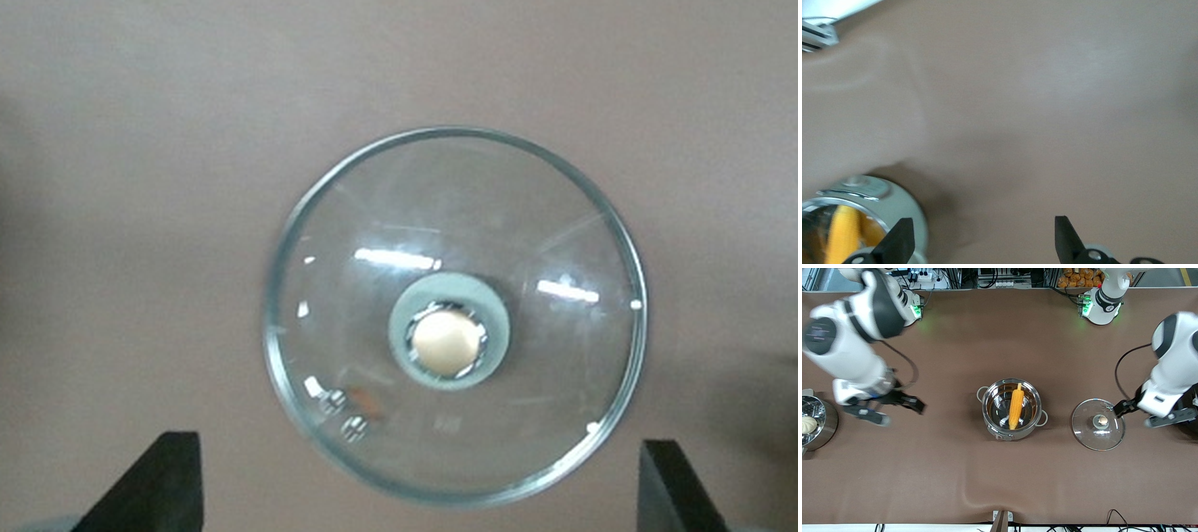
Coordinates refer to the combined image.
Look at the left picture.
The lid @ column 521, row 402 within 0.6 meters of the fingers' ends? Yes.
